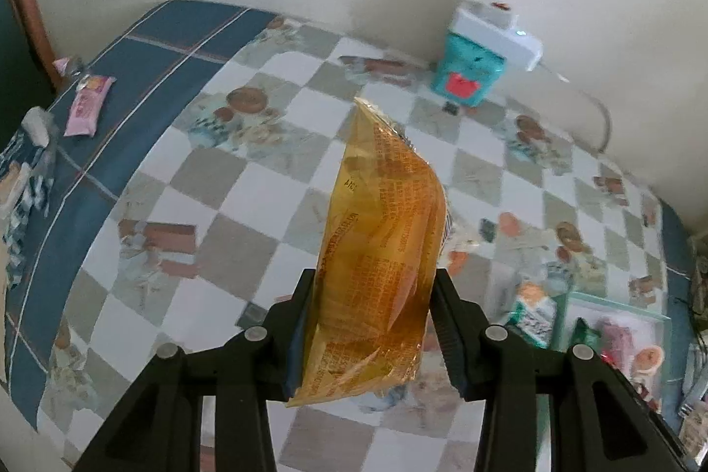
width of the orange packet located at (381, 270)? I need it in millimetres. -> I'd estimate 39 millimetres.
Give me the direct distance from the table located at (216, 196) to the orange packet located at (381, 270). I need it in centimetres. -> approx 21.9 centimetres
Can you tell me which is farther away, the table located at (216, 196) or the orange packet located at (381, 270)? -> The table is farther.
